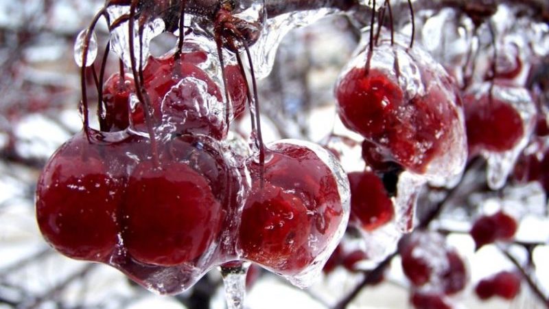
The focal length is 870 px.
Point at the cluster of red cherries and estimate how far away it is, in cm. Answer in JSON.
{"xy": [187, 182], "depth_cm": 9.1}
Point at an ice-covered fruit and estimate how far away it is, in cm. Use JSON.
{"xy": [403, 111], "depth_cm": 11.1}
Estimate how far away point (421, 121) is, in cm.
11.2
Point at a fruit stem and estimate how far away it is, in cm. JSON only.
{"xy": [257, 112], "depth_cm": 10.0}
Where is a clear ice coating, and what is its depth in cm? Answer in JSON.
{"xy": [418, 88], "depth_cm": 11.2}
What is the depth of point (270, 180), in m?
0.10
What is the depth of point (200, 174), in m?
0.09
